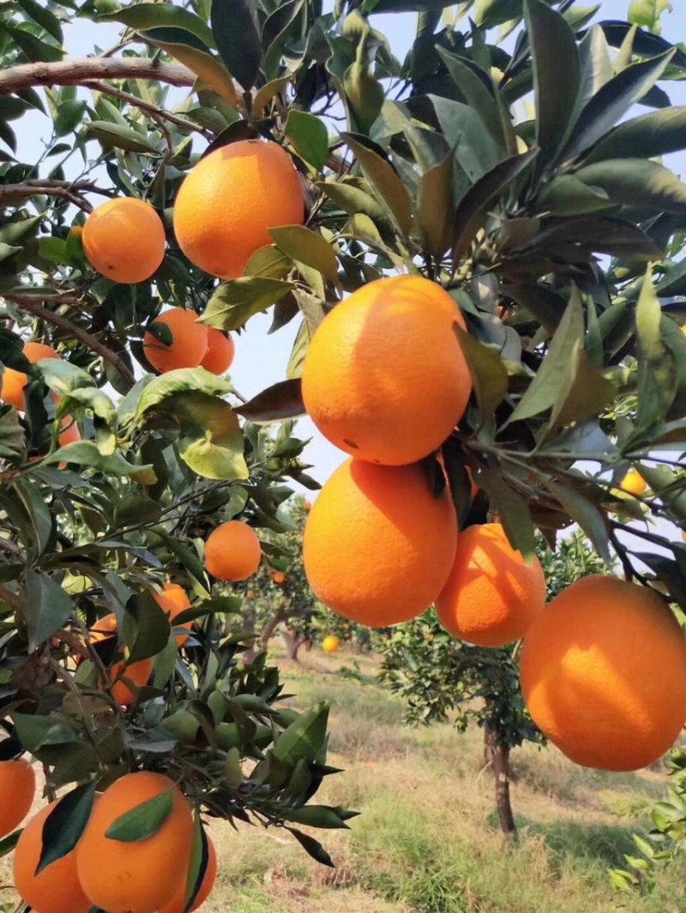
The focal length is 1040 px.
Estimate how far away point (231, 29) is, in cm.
58.8
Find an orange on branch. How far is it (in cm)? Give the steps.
Position in the image: (388, 370)
Edges: (364, 459), (414, 276)
Apparent size = √((414 - 364)² + (459 - 276)²) = 190 px
Actual size ≈ 8.5 cm
Depth = focal length · actual size / apparent size = 1040 · 8.5 / 190 = 46.5 cm
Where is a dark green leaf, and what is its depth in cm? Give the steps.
Position in the image: (66, 825)
Edges: (38, 873), (93, 782)
Apparent size = √((93 - 38)² + (873 - 782)²) = 106 px
Actual size ≈ 6.9 cm
Depth = focal length · actual size / apparent size = 1040 · 6.9 / 106 = 67.7 cm
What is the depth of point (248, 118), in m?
0.601
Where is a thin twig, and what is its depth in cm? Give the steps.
Position in the image: (150, 109)
Edges: (84, 83), (213, 136)
Apparent size = √((213 - 84)² + (136 - 83)²) = 139 px
Actual size ≈ 9.3 cm
Depth = focal length · actual size / apparent size = 1040 · 9.3 / 139 = 69.6 cm
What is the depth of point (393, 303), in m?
0.475
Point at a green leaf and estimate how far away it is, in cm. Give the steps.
Position in the image: (614, 103)
Edges: (561, 156), (672, 50)
Apparent size = √((672 - 561)² + (156 - 50)²) = 153 px
Actual size ≈ 7.4 cm
Depth = focal length · actual size / apparent size = 1040 · 7.4 / 153 = 50.3 cm
